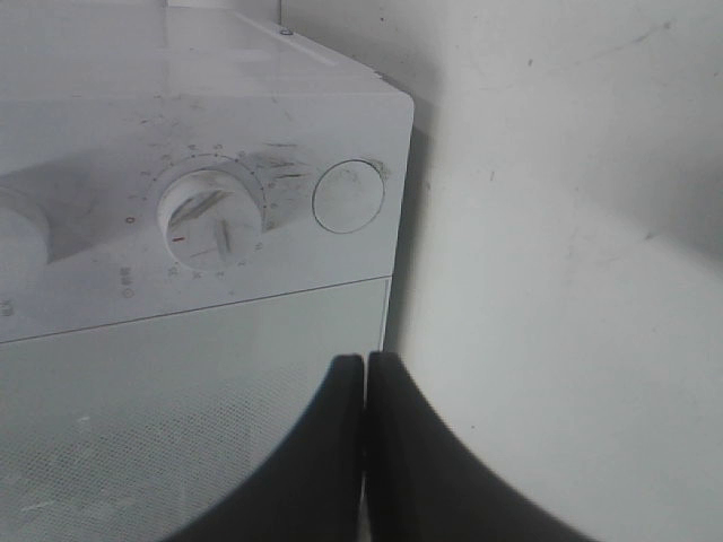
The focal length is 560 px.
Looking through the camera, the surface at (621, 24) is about 17cm away.
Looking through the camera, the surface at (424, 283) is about 29cm away.
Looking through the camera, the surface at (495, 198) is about 23cm away.
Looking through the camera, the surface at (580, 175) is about 19cm away.
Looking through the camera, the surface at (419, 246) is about 29cm away.
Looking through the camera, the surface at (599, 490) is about 20cm away.
